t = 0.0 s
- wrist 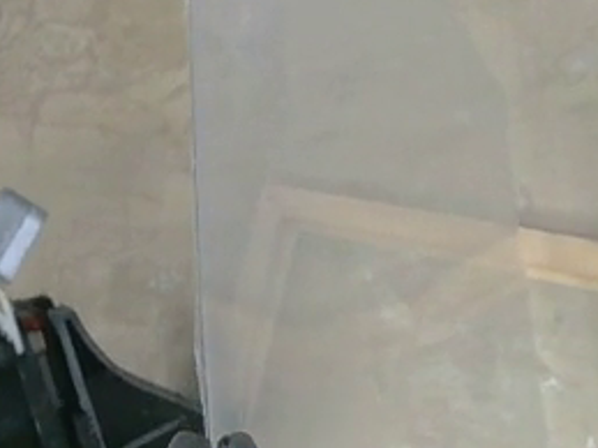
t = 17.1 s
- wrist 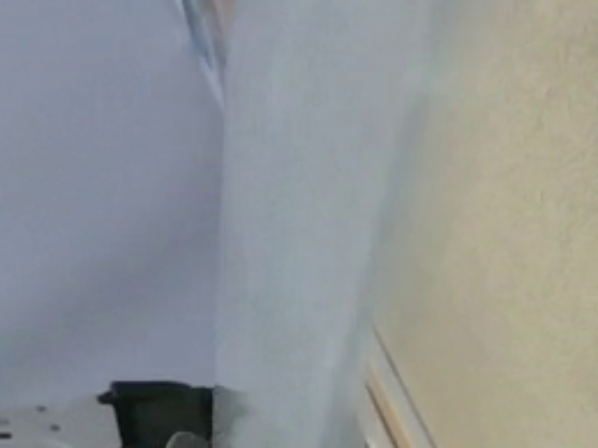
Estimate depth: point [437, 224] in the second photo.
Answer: As far as I can tell, point [437, 224] in the second photo is 0.272 m from the camera.
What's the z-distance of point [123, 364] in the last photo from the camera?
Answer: The distance between the camera and point [123, 364] in the last photo comes out to 0.911 m.
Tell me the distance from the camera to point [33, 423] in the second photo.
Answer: Point [33, 423] in the second photo is at a depth of 0.574 m.
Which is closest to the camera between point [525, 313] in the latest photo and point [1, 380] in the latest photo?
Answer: Between point [525, 313] in the latest photo and point [1, 380] in the latest photo, the lens is nearest to point [525, 313] in the latest photo.
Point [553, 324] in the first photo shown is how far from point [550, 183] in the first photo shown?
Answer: Measured in 3D, the distance from point [550, 183] in the first photo shown to point [553, 324] in the first photo shown is 0.066 m.
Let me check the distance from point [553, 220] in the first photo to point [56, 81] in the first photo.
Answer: Going straight from point [553, 220] in the first photo to point [56, 81] in the first photo covers 0.385 m.
